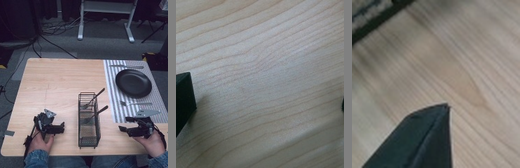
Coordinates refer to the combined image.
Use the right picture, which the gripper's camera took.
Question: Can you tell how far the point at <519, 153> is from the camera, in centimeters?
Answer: About 16.1 centimeters.

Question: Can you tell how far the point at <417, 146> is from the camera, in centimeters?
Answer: About 8.0 centimeters.

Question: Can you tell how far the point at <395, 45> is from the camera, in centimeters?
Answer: About 22.2 centimeters.

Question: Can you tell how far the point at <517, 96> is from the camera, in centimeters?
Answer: About 17.7 centimeters.

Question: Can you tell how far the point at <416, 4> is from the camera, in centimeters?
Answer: About 23.6 centimeters.

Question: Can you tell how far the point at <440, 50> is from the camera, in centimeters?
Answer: About 20.9 centimeters.

